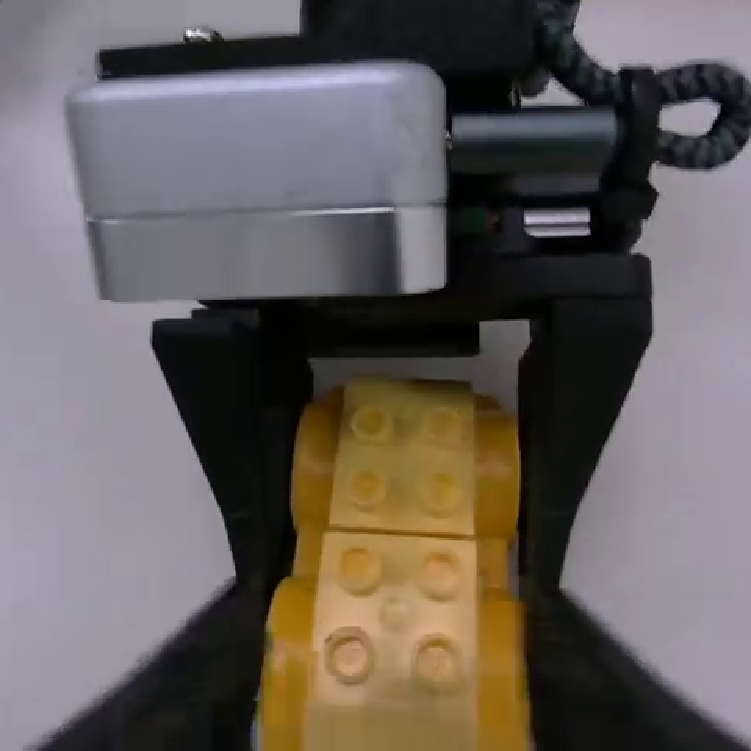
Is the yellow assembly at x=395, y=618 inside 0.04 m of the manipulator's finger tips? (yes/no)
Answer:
Yes
